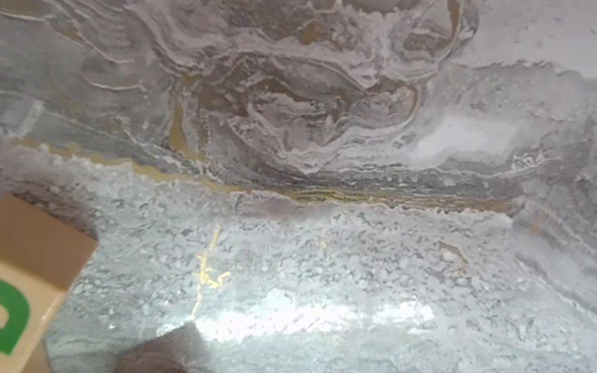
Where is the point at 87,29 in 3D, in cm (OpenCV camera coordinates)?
(-5.9, -4.2, 13.0)

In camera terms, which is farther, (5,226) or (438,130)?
(438,130)

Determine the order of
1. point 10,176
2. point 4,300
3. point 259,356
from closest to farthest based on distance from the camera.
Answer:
point 4,300 → point 10,176 → point 259,356

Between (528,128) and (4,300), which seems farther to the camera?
(528,128)

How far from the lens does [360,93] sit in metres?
0.144

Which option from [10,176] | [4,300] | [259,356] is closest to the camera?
[4,300]

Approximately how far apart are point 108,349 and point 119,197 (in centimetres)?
5.1

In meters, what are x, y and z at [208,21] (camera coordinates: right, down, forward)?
(-0.026, -0.045, 0.133)

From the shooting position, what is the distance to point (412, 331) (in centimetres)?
17.2

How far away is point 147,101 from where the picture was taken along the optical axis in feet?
0.452

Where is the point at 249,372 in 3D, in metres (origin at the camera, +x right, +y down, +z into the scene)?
(-0.017, 0.062, 0.169)

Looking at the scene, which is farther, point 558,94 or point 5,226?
point 558,94

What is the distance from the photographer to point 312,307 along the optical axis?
164 mm

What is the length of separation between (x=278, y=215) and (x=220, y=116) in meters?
0.036

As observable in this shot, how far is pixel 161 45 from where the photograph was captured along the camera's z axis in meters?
0.134

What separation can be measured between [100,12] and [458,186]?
0.122 meters

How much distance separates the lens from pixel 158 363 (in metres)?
0.163

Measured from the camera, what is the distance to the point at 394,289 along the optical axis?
166 mm

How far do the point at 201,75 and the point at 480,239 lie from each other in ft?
0.356

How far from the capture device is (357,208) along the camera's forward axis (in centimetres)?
15.5

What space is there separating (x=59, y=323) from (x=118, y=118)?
68mm

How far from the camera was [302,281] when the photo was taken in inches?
6.34

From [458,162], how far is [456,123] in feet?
0.042
